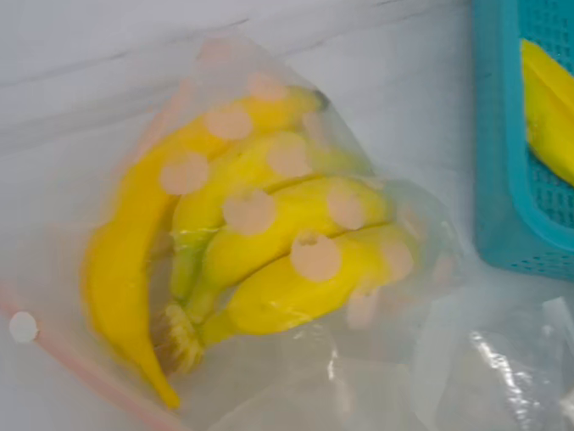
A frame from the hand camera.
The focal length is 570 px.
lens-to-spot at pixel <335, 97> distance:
42 cm
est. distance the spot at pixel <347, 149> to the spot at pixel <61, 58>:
19 cm
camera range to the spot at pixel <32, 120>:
37 cm
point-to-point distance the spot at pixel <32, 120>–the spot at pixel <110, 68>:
6 cm
